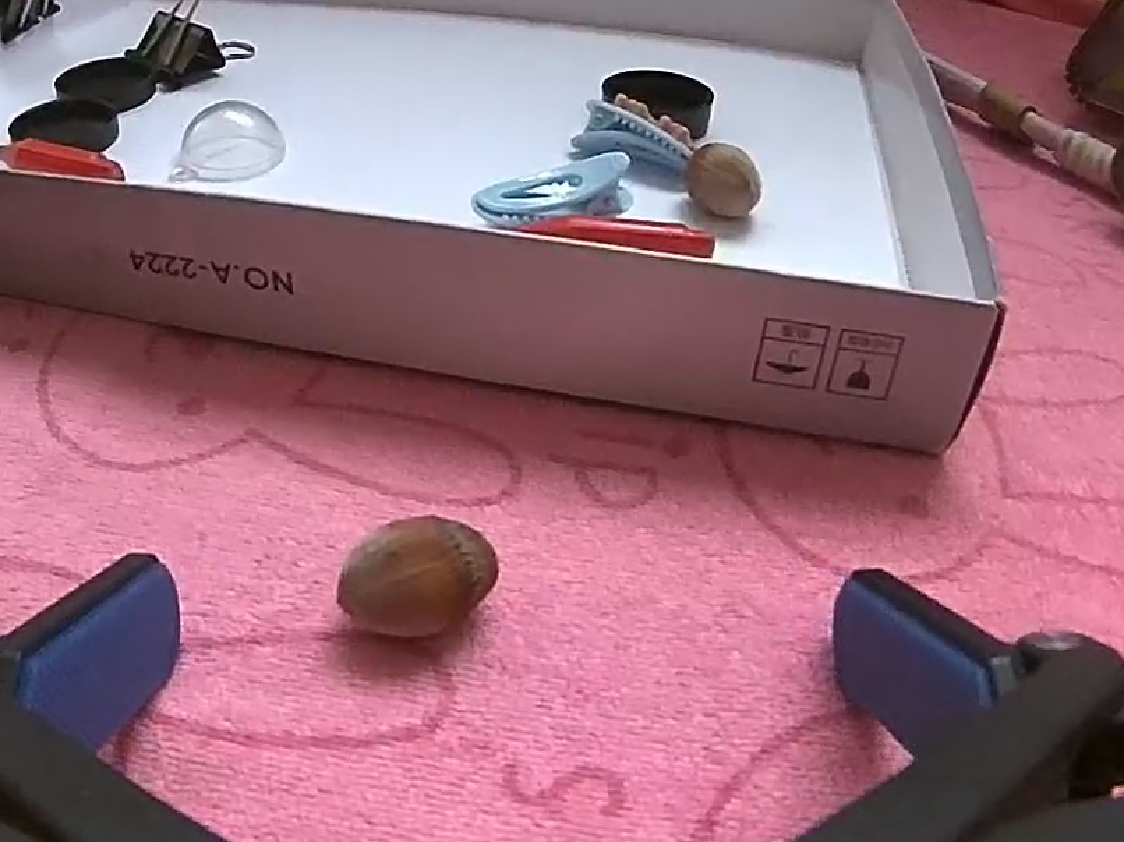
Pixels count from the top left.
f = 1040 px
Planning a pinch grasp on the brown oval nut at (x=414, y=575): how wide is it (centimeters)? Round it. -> 2 cm.
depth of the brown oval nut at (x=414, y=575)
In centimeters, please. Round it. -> 15 cm.
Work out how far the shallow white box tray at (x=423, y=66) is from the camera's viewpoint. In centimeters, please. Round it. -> 34 cm.
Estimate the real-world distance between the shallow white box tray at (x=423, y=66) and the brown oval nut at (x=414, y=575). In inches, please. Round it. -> 9 in.
